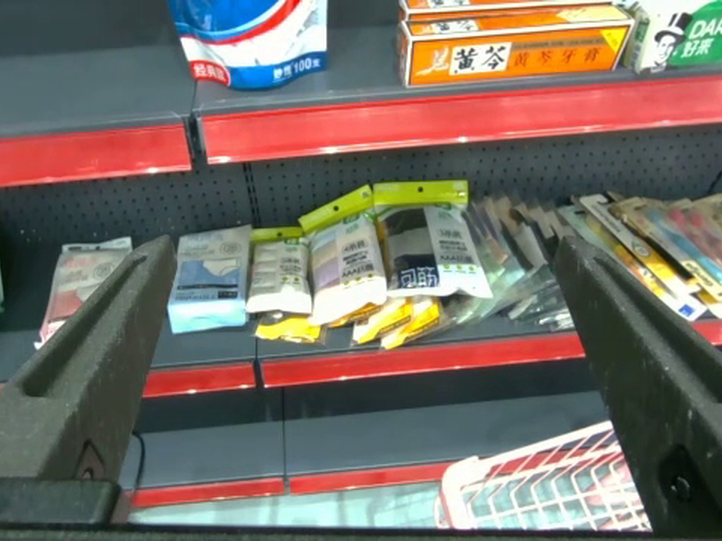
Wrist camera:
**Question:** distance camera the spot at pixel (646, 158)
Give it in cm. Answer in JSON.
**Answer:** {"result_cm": 92.5}

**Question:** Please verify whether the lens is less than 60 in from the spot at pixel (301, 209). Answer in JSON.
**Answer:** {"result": true}

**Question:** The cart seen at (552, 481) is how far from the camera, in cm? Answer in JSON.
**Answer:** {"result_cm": 95.7}

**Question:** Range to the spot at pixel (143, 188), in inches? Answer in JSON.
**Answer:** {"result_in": 31.7}

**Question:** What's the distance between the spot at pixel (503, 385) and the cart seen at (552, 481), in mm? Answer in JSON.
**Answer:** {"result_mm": 226}

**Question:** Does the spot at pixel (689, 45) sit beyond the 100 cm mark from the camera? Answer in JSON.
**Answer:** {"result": false}

